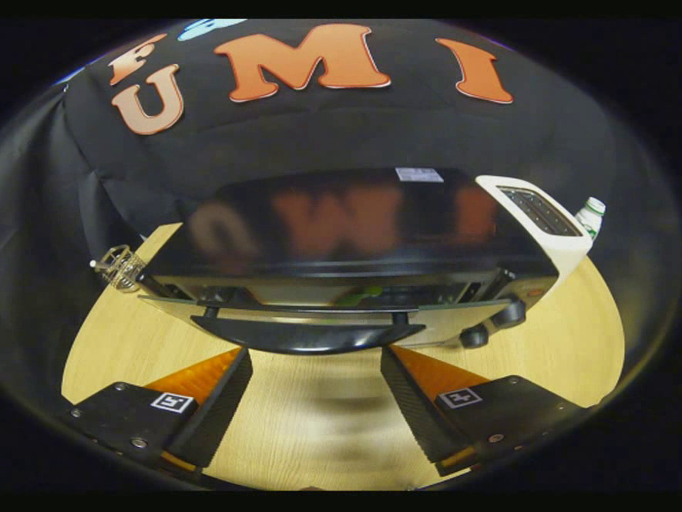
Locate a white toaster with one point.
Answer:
(547, 220)

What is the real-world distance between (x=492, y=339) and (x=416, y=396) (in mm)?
282

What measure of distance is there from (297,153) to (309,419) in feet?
1.779

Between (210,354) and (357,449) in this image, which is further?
(210,354)

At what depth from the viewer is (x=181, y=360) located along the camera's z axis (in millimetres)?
301

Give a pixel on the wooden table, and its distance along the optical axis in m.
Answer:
(308, 432), 0.214 m

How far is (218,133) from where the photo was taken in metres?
0.455

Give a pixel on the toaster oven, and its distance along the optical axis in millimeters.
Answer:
[347,247], 186 millimeters

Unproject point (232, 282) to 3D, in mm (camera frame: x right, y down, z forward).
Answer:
(-81, 22, 175)

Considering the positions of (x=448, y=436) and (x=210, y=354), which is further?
(x=210, y=354)

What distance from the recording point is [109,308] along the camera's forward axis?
1.331 feet

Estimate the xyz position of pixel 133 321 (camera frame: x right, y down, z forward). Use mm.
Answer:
(-421, 151, 372)

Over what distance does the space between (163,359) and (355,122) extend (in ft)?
1.972

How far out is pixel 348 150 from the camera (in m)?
0.487

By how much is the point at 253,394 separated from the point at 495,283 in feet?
0.980

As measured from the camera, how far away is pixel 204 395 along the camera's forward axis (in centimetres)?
7.7

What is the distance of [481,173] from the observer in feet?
1.597

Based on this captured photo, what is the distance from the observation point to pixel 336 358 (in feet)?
0.980

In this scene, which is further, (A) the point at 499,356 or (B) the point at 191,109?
(B) the point at 191,109

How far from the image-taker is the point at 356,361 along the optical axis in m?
0.292
